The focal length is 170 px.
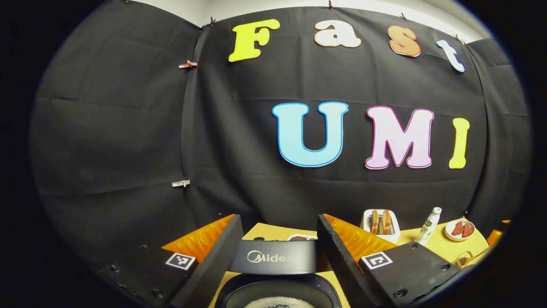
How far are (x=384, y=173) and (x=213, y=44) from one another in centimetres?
119.6

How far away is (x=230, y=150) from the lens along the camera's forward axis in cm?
76.5

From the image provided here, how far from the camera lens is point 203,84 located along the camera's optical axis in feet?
2.595

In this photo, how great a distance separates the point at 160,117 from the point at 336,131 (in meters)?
0.810

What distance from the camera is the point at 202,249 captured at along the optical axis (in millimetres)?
91

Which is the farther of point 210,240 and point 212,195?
point 212,195

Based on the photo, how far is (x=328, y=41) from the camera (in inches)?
23.19

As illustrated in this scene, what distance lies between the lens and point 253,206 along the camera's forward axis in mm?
791

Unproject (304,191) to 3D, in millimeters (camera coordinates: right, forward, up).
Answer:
(136, 713, -191)

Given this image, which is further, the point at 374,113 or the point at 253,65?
the point at 253,65

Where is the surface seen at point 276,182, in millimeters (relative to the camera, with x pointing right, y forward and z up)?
(15, 739, -144)

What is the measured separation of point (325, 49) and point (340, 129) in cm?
43.7

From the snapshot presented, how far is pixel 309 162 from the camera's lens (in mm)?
691

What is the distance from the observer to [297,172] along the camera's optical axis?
712mm

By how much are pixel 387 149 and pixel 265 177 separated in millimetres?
559

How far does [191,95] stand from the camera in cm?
79.8

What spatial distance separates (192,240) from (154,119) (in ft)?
2.508

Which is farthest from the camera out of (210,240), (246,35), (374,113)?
(246,35)

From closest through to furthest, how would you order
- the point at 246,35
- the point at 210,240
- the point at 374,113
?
the point at 210,240 → the point at 374,113 → the point at 246,35

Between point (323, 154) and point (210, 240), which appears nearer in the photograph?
point (210, 240)

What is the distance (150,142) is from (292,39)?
87.4 cm

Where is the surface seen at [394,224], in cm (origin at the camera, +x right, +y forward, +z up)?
(40.0, 40.8, -27.8)

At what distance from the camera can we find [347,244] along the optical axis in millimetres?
93
